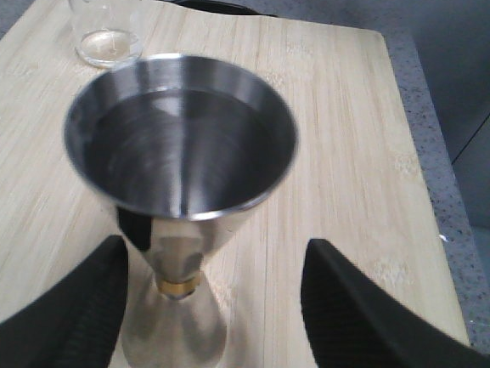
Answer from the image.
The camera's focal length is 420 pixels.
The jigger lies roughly 3.7 centimeters from the fingertips.
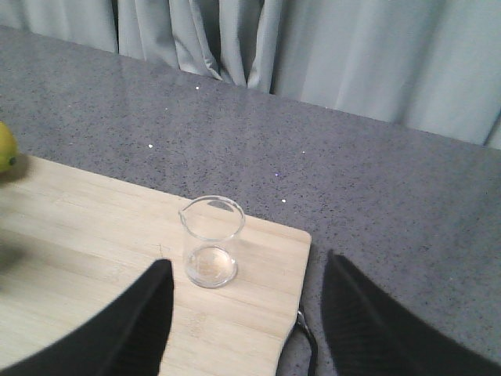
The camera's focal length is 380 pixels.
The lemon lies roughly 34.6 centimeters from the fingertips.
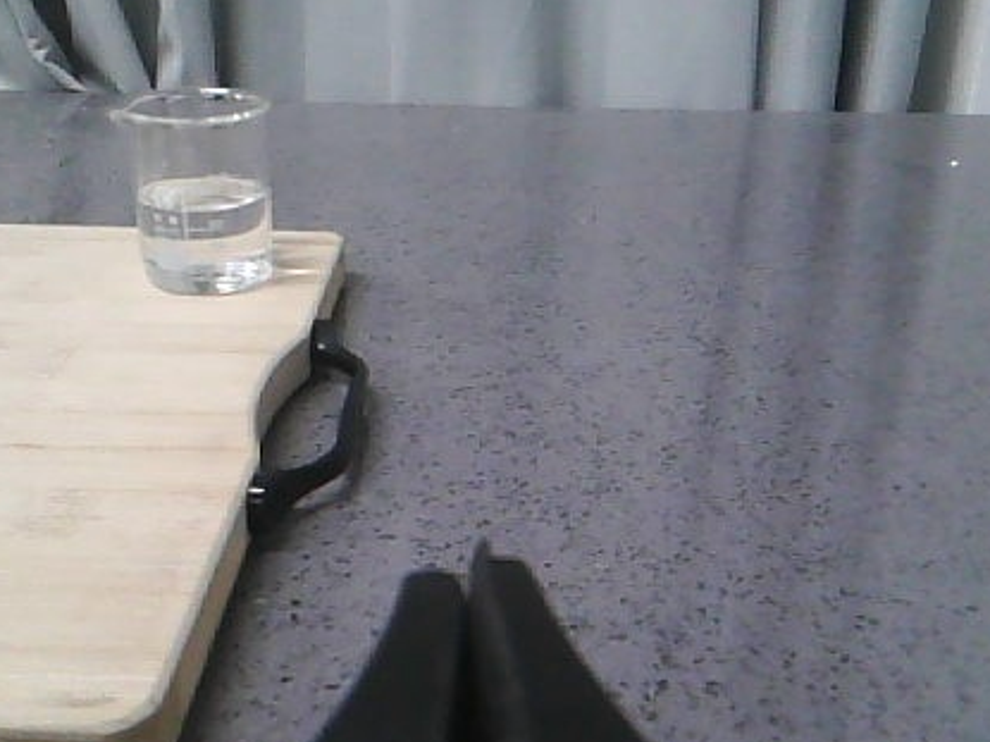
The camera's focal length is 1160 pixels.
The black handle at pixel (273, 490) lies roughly 17.7 centimeters from the fingertips.
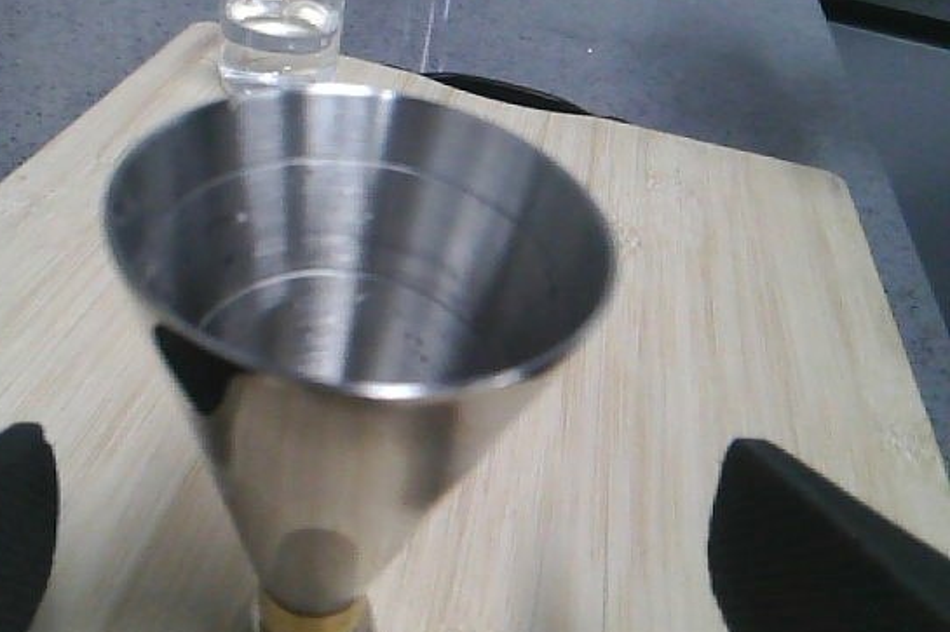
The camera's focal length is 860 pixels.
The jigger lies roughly 3.3 centimeters from the fingertips.
